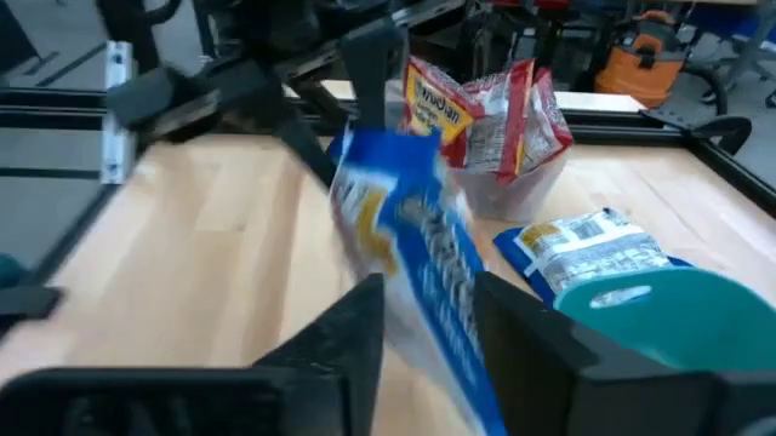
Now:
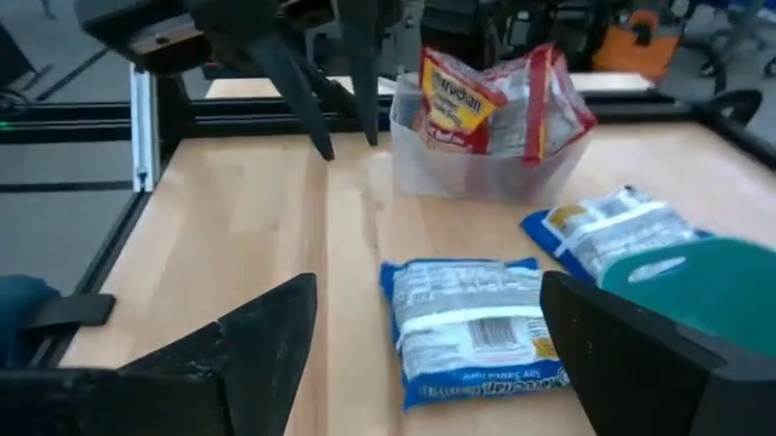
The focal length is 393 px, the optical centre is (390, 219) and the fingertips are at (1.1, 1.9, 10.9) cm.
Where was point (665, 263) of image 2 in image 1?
[632, 290]
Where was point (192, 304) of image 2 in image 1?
[144, 302]
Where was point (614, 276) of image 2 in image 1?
[574, 299]
